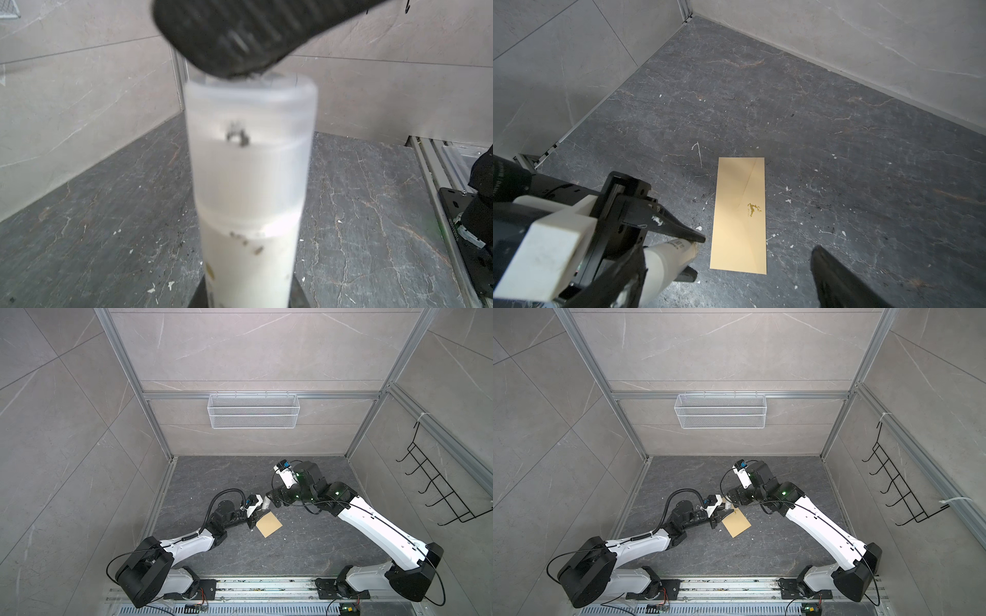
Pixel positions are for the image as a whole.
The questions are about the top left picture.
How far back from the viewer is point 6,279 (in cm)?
30.6

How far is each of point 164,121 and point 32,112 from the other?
0.326m

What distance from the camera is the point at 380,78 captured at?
55.7 centimetres

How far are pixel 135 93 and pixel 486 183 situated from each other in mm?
755

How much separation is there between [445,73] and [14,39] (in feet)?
2.873

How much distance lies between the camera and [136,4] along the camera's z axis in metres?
0.598

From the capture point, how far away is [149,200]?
42.5 centimetres

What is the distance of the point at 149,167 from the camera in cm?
51.1

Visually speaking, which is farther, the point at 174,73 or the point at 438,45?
the point at 174,73

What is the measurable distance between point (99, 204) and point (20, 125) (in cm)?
20.4

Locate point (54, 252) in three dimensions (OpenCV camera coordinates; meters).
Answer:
(-0.296, 0.143, 0.337)

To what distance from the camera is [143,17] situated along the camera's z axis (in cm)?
62.4

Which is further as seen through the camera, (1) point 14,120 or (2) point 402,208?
(1) point 14,120

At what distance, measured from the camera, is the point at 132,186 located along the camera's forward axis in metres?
0.461

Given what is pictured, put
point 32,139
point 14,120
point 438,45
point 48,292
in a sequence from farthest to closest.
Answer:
point 438,45 → point 32,139 → point 14,120 → point 48,292

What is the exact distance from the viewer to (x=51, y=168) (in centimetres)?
47.6

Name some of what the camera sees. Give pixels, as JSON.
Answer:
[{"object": "glue stick", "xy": [248, 210]}, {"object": "cap", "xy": [250, 135]}]

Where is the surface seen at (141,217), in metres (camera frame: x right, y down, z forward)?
(-0.189, 0.105, 0.391)
